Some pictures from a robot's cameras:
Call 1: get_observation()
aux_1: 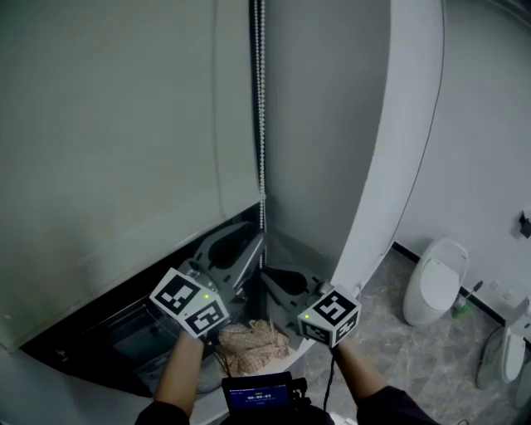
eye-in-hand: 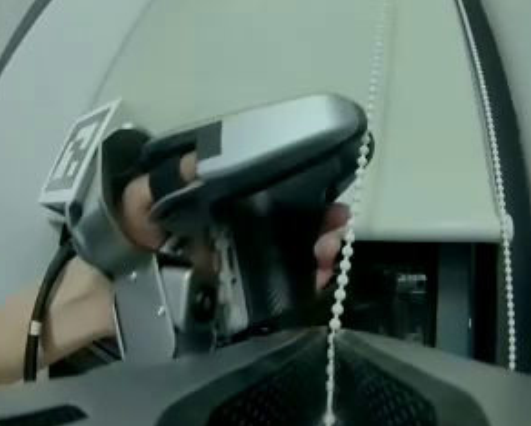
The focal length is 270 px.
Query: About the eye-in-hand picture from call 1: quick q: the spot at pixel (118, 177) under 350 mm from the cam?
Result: Yes.
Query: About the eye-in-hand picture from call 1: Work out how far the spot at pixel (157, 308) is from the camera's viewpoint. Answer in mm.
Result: Approximately 129 mm.
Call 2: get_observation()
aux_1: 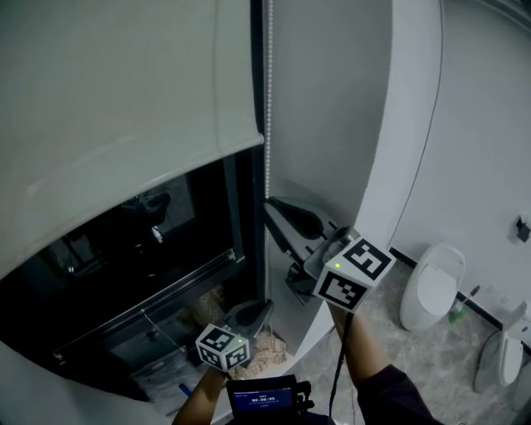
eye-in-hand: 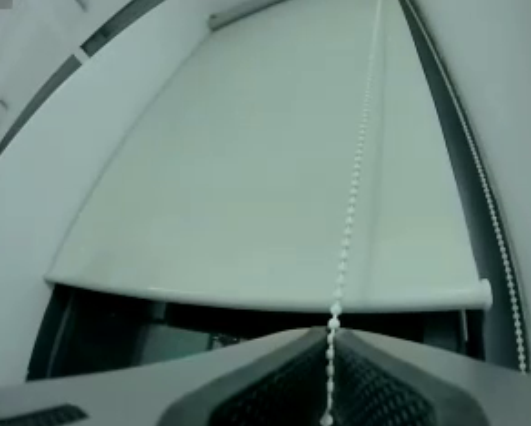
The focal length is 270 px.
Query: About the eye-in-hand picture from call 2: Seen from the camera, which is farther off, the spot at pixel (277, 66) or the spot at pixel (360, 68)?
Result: Probably the spot at pixel (277, 66).
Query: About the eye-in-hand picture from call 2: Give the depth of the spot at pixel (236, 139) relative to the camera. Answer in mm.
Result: It's about 437 mm away.
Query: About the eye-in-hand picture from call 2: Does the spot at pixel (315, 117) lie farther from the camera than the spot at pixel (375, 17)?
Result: No.
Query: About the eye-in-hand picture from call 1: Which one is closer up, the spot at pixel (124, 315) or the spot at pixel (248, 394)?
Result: Closer: the spot at pixel (248, 394)
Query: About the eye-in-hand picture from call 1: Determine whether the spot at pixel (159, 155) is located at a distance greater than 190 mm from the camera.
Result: No.
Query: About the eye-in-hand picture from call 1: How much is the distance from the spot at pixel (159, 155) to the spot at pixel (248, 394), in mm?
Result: Roughly 121 mm in a straight line.
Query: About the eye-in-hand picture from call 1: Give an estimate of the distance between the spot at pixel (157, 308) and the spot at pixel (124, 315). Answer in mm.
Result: Just about 23 mm.
